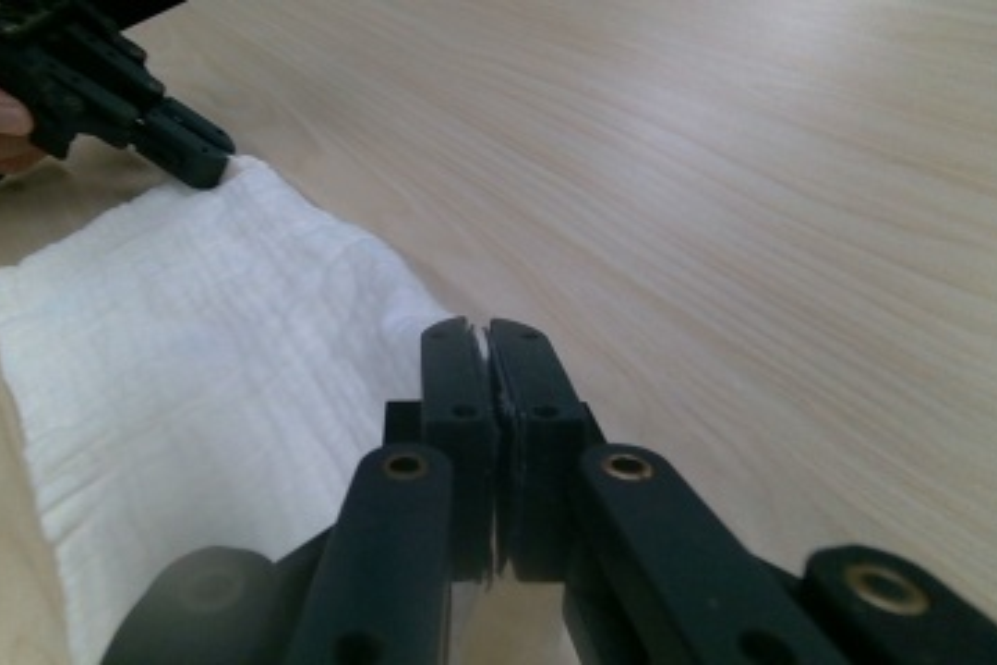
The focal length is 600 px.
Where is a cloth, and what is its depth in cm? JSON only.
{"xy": [200, 344], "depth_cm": 22.4}
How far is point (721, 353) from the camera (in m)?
0.188
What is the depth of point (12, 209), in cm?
32.5
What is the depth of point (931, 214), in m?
0.206
